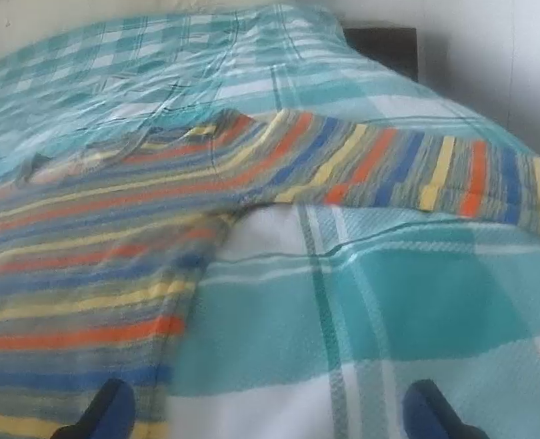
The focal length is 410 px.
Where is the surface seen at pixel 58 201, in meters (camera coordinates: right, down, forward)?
(-0.192, -0.021, 0.339)

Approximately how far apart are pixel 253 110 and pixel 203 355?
332mm

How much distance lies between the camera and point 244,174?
0.31m

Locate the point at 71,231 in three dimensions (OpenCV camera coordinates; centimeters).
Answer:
(-15.3, 0.5, 29.0)

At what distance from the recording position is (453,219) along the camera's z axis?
22.8cm

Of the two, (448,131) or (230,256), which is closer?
(230,256)

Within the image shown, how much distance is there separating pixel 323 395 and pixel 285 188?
0.545ft

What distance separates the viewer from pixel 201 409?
14.5 centimetres

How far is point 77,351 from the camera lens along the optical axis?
6.88 inches

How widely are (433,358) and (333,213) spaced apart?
0.12m

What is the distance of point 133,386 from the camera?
0.15 meters

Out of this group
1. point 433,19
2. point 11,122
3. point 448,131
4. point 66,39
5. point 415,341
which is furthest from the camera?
point 433,19

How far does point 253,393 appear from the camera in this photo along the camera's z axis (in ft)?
0.48

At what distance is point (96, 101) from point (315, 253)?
0.78m

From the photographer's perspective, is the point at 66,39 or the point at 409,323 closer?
the point at 409,323

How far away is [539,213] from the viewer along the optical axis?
8.88 inches

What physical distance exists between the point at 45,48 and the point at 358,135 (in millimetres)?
1582

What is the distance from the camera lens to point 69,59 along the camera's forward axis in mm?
1320

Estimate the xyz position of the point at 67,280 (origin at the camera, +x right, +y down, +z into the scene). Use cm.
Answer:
(-12.6, 3.5, 23.0)

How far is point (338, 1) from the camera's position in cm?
166.7

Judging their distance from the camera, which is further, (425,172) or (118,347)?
(425,172)

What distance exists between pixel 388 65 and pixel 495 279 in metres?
1.48

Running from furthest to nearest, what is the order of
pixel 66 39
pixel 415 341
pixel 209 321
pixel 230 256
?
pixel 66 39 > pixel 230 256 > pixel 209 321 > pixel 415 341
